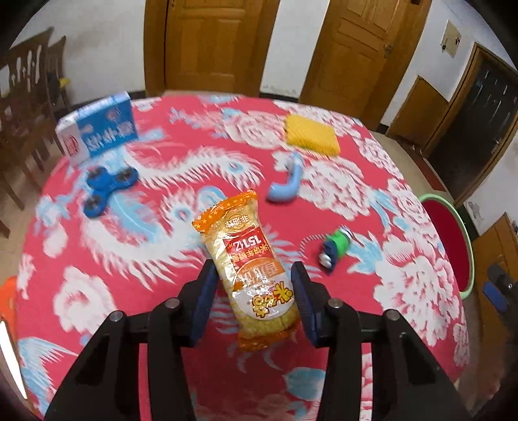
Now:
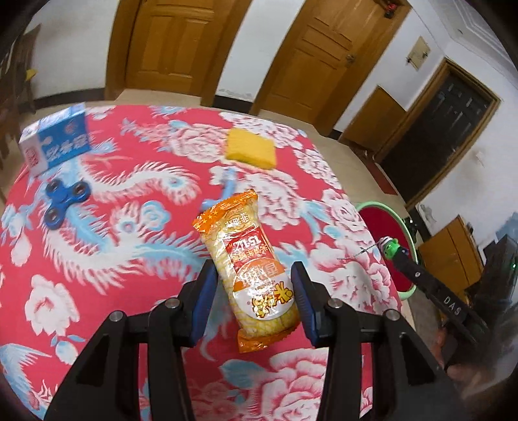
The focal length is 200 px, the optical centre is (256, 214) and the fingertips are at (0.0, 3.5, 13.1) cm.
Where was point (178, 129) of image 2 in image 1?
[231, 116]
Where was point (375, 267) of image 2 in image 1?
[440, 263]
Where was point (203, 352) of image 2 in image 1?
[267, 359]
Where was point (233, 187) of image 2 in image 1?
[301, 174]
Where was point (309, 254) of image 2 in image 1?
[381, 246]
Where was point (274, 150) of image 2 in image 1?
[335, 137]
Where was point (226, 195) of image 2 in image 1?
[292, 181]
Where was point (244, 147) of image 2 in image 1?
[305, 134]
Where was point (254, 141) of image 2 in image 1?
[315, 128]
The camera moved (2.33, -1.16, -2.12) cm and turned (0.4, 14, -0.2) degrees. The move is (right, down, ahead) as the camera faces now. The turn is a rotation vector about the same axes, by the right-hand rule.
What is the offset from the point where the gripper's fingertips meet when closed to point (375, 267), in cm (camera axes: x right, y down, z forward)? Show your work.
Match in image 1: (440, 263)
Lens distortion: too large to triangulate
Depth by eye ≈ 26.2 cm
Right of the camera ≈ 18.4 cm
Down from the camera ≈ 8.3 cm
Offset = (right, down, depth) − fingertips = (18.4, 8.3, 26.2) − (0.0, 3.5, 13.1) = (18.4, 4.8, 13.1) cm
Would the fingertips close on that exact spot? no
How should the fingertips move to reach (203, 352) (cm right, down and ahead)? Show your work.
Match in image 1: (267, 359)
Lens distortion: too large to triangulate
Depth by eye ≈ 13.1 cm
Right of the camera ≈ -4.4 cm
Down from the camera ≈ 11.4 cm
Offset = (right, down, depth) − fingertips = (-4.4, 11.4, 13.1) − (0.0, 3.5, 13.1) = (-4.4, 7.9, 0.0) cm
Would the fingertips close on that exact spot? no
